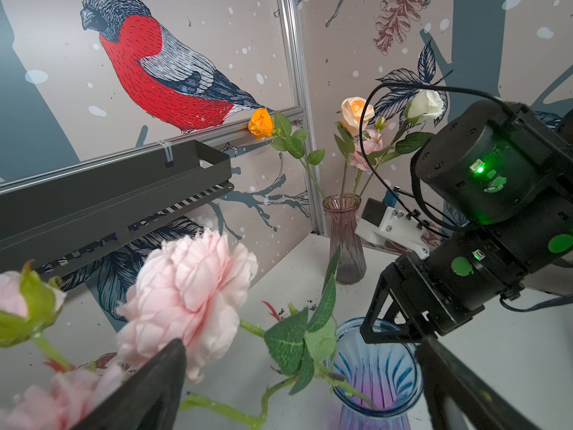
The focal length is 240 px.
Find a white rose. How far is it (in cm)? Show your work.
Position in the image: (425, 106)
Endpoints: (419, 90), (427, 119)
Size in pixels = sqrt((427 - 419)^2 + (119 - 90)^2) = 30 px
Physical size ≈ 4.7 cm
Depth = focal length * physical size / size in pixels = 240 * 4.7 / 30 = 37.6 cm
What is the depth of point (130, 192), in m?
0.43
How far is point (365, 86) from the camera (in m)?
0.64
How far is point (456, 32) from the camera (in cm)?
48.7
